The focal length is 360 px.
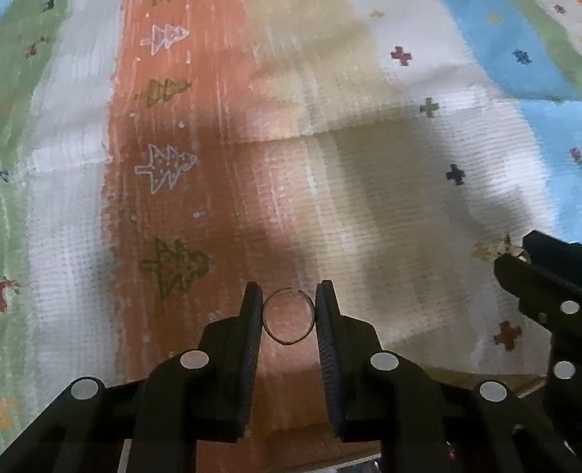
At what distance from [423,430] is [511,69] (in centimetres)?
33.2

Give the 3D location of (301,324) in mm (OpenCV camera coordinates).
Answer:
(6, 49, 194)

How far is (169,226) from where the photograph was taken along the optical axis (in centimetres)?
20.6

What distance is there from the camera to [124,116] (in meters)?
0.225

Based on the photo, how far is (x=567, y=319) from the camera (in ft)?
0.305

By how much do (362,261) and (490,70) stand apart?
217 mm

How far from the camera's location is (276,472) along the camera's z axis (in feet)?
0.376

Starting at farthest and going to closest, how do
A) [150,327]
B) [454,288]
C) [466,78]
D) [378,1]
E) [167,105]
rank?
[378,1]
[466,78]
[167,105]
[454,288]
[150,327]

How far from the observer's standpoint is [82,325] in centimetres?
18.1

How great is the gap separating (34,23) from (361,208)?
0.383 m

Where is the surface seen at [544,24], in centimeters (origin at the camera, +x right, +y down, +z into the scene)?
(31.6, -25.2, 30.1)

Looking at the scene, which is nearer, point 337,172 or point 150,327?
point 150,327

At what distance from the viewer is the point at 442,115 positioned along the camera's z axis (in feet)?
0.786

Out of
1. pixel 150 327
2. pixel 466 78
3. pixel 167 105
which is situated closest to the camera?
pixel 150 327

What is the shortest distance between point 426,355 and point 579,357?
11.6 centimetres

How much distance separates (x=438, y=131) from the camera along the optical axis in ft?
0.775

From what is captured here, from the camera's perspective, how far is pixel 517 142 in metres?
0.232

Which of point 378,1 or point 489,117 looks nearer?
point 489,117

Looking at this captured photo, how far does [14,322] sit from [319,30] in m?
0.319

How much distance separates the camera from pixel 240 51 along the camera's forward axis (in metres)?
0.252

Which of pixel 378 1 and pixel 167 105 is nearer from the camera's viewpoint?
pixel 167 105

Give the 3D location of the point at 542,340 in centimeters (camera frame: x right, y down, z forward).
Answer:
(16.8, 7.4, 19.0)

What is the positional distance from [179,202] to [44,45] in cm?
23.7
